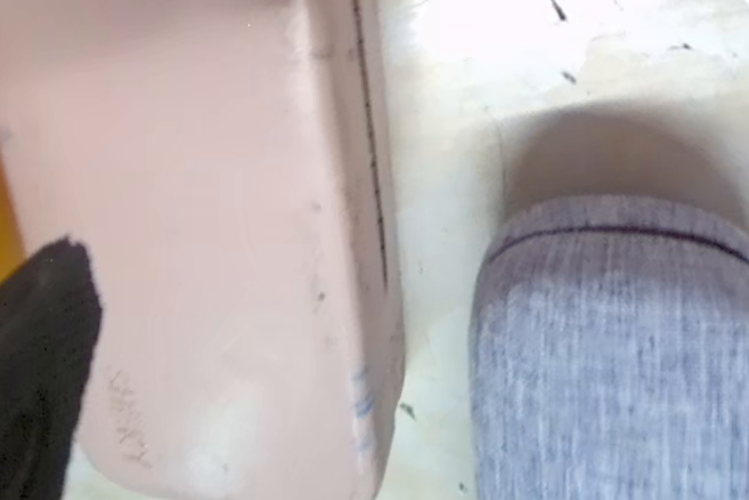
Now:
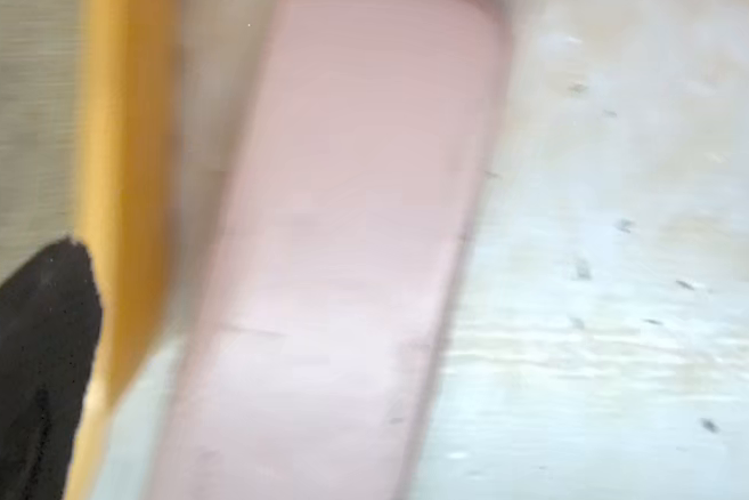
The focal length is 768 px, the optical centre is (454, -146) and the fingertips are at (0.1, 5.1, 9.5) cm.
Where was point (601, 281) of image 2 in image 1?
[588, 21]
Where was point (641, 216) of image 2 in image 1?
out of view
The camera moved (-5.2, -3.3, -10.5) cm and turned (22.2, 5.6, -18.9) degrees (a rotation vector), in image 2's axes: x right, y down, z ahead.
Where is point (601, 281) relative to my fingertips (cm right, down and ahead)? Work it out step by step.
Same point in image 1: (588, 21)
Lens distortion: small
With the camera's turn undone = (588, 21) rotated by (-22.2, -5.6, 18.9) degrees = (403, 403)
Disparity in x = 403 - 601 = -198 px
Pixels from centre = 403 - 454 = -51 px
Depth = (focal length * move right - pixels from centre * move ahead) / disparity = (768 * (-5.2) - (-51) * (-10.5)) / (-198) = (-3993.6 - 535.5) / (-198) = -4529.1 / (-198) = 22.9 cm
Right of the camera ≈ 4.4 cm
Down from the camera ≈ 11.9 cm
Offset = (right, down, depth) - fingertips = (4.4, 11.9, 22.9) - (0.1, 5.1, 9.5) = (4.3, 6.8, 13.4) cm
Between the fingers? no
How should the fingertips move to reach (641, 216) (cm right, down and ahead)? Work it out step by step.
Same point in image 1: out of view, so can't triangulate
Depth ≈ 23.2 cm
Right of the camera ≈ 5.7 cm
Down from the camera ≈ 10.2 cm
Offset = (right, down, depth) - fingertips = (5.7, 10.2, 23.2) - (0.1, 5.1, 9.5) = (5.6, 5.1, 13.7) cm
Between the fingers? no
